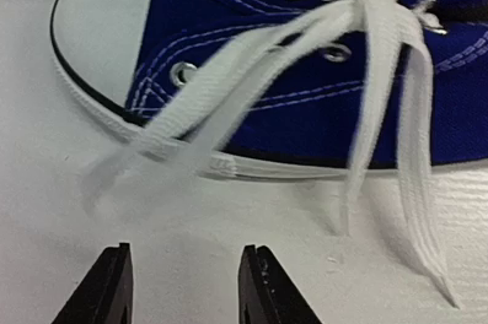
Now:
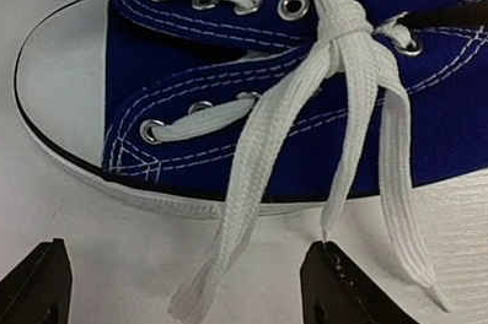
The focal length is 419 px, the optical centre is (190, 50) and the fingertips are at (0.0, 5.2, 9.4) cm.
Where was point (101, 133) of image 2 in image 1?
[131, 71]
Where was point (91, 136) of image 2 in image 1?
[120, 74]
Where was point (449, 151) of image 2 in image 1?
[469, 134]
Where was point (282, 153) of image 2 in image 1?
[304, 115]
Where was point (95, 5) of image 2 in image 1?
out of view
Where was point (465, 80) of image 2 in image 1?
out of view
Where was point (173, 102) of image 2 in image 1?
[210, 47]
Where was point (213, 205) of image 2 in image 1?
[228, 159]
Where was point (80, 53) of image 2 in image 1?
out of view
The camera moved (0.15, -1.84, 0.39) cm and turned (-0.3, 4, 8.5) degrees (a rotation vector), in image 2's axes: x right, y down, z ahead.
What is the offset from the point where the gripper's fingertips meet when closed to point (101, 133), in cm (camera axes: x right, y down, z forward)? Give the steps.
In image 1: (131, 71)
Lens distortion: small
Without the rotation = (131, 71) rotated by (0.3, -4, -8.5) degrees = (105, 80)
Parallax in y = 80 - 133 = -53 px
Pixels from centre = 80 - 50 = 30 px
Depth = (focal length · move down - pixels from centre · move ahead) / parallax = (419 · (-1.84) - 30 · 0.39) / (-53) = (-770.96 - 11.7) / (-53) = -782.66 / (-53) = 14.8 cm
Right of the camera = (x - centre x) · depth / focal length = (101 - 190) · 14.8 / 419 = -3.1 cm
Down from the camera = (y - centre y) · depth / focal length = (133 - 50) · 14.8 / 419 = 2.9 cm
From the fingertips = (right, down, depth) - fingertips = (-3.1, 2.9, 14.8) - (0.0, 5.2, 9.4) = (-3.1, -2.3, 5.4) cm
Is that point where the fingertips would close? no
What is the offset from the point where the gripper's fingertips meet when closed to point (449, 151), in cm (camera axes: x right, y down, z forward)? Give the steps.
In image 1: (469, 134)
Lens distortion: too large to triangulate
Depth by eye ≈ 10.8 cm
Right of the camera ≈ 7.8 cm
Down from the camera ≈ 3.1 cm
From the fingertips = (right, down, depth) - fingertips = (7.8, 3.1, 10.8) - (0.0, 5.2, 9.4) = (7.8, -2.1, 1.4) cm
Is that point where the fingertips would close? no
